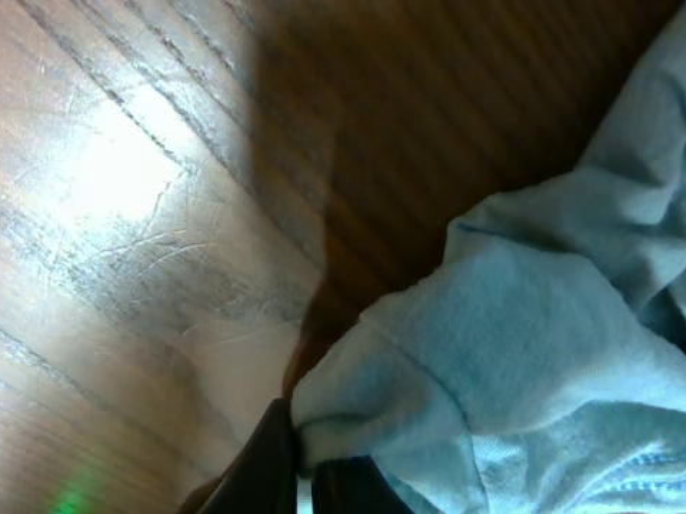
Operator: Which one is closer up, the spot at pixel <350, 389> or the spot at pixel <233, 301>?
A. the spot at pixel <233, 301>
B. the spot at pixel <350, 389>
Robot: B
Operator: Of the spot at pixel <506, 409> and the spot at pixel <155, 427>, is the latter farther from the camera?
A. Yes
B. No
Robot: A
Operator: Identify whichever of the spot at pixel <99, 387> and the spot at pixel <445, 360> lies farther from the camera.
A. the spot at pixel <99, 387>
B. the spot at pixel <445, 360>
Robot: A
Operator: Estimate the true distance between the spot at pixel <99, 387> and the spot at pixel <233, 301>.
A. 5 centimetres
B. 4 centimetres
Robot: A
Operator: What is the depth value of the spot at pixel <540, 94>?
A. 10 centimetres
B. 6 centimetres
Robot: A
